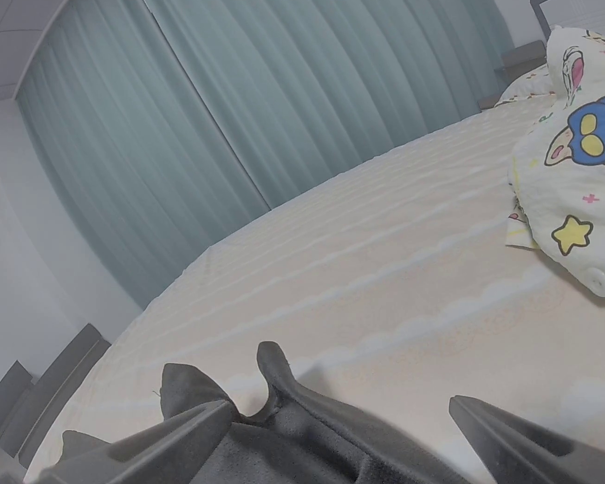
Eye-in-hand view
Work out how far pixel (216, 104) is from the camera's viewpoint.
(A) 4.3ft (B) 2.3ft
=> (A)
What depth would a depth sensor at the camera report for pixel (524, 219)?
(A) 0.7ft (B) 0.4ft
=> (B)
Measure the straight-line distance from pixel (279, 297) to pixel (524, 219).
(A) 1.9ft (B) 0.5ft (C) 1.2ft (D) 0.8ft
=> (D)
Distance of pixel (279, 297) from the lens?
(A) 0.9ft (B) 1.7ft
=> (A)
